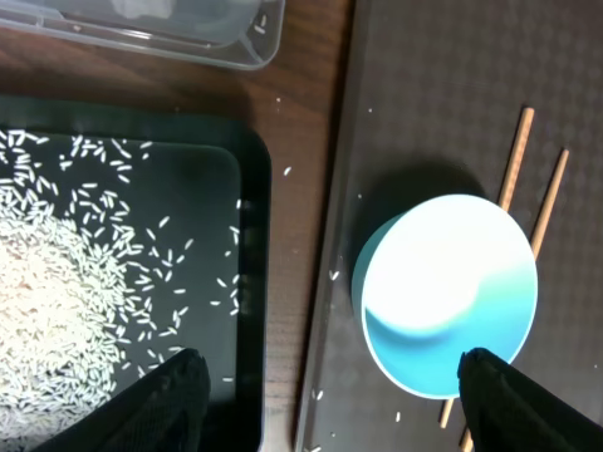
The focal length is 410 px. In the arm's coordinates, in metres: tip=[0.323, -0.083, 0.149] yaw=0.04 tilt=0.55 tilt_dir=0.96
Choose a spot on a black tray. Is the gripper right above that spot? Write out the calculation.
Black tray: pixel (204, 170)
Going straight down, the gripper lands at: (238, 276)
Offset right in the image: about -0.020 m
Offset up in the image: about 0.062 m
Image right, in the arm's axes = (cos(yaw), sin(yaw)) = (cos(0.04), sin(0.04)) = (0.999, 0.040)
Image up, in the arm's axes = (-sin(yaw), cos(yaw)) = (-0.040, 0.999)
Move = offset right * image right + offset up * image up = -0.020 * (0.999, 0.040) + 0.062 * (-0.040, 0.999) = (-0.022, 0.061) m
Target = tip + move = (0.323, -0.083) + (-0.022, 0.061) = (0.301, -0.022) m
Distance to move = sqrt((-0.022)^2 + 0.061^2) = 0.065 m
Lined up (within 0.02 m)? 0.065 >= 0.02, so no
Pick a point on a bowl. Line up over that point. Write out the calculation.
Bowl: pixel (444, 284)
Going straight down, the gripper lands at: (238, 276)
Offset right in the image: about 0.139 m
Offset up in the image: about -0.011 m
Image right, in the arm's axes = (cos(yaw), sin(yaw)) = (cos(0.04), sin(0.04)) = (0.999, 0.040)
Image up, in the arm's axes = (-sin(yaw), cos(yaw)) = (-0.040, 0.999)
Move = offset right * image right + offset up * image up = 0.139 * (0.999, 0.040) + (-0.011) * (-0.040, 0.999) = (0.139, -0.005) m
Target = tip + move = (0.323, -0.083) + (0.139, -0.005) = (0.462, -0.088) m
Distance to move = sqrt(0.139^2 + (-0.005)^2) = 0.139 m
Lined up before the move (within 0.02 m)? 0.139 >= 0.02, so no
